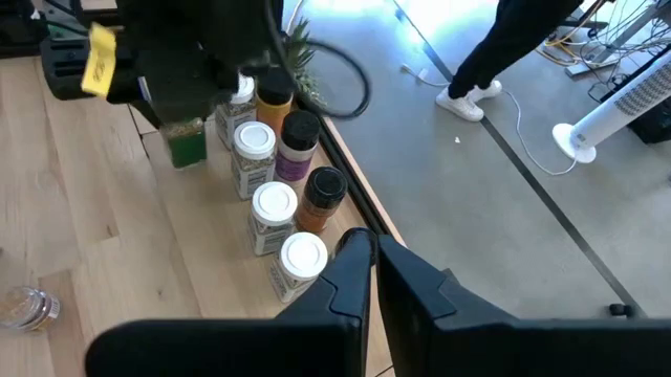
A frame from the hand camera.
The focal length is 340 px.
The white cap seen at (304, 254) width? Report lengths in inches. 1.7 in
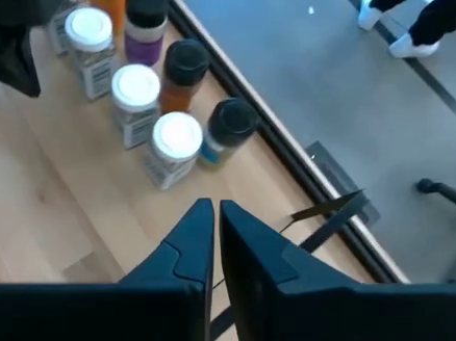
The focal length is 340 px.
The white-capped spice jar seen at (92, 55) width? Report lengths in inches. 1.9 in
